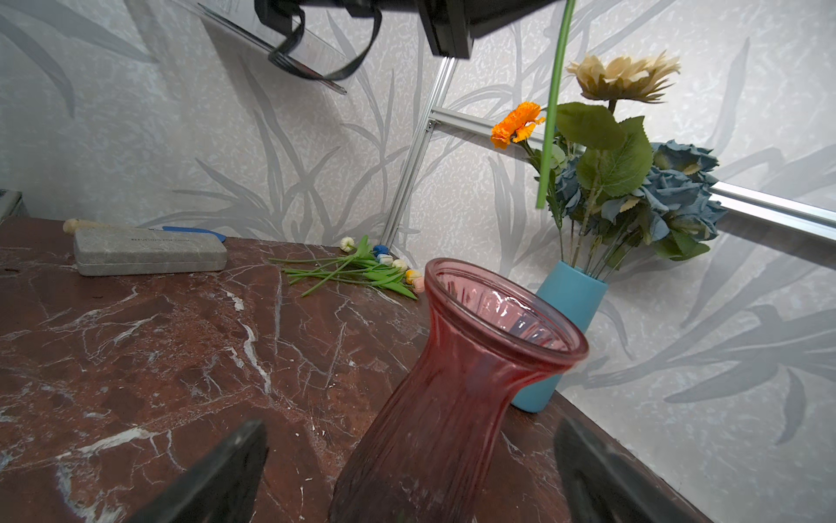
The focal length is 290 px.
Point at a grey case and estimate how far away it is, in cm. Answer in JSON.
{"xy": [114, 251], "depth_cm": 37.2}
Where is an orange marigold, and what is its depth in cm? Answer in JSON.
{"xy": [518, 126], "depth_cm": 42.1}
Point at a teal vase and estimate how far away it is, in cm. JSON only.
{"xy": [570, 291], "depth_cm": 41.0}
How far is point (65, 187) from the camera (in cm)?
48.4
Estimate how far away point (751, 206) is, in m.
0.404
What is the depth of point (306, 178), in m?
0.722
